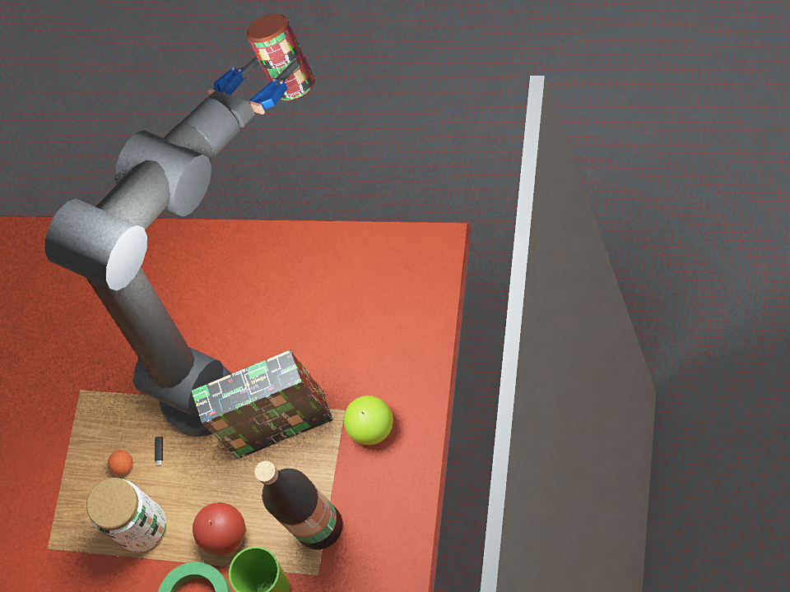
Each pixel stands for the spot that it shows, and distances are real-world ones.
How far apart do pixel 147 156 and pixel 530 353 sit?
0.632 meters

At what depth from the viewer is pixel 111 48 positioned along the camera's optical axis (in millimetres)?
4745

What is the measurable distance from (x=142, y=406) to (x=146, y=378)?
17.1cm

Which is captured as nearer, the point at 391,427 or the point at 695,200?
the point at 391,427

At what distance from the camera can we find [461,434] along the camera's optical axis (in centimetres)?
423.3

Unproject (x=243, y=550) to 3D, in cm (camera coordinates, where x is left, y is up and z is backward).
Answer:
(22.7, -38.2, -319.7)

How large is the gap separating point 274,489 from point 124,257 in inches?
16.30

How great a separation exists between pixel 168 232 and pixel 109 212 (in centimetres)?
61.5

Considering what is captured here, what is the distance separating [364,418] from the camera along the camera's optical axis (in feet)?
10.718

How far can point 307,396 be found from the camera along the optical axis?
3.236 meters

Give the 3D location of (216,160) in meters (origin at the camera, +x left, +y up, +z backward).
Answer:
(0.385, 0.291, -4.582)

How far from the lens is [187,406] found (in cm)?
325.7

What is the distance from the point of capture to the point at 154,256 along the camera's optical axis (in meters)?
3.530

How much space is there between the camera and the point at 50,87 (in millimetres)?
4744

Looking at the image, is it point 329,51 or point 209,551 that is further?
point 329,51

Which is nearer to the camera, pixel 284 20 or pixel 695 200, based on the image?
pixel 284 20

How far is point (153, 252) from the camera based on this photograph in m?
3.533
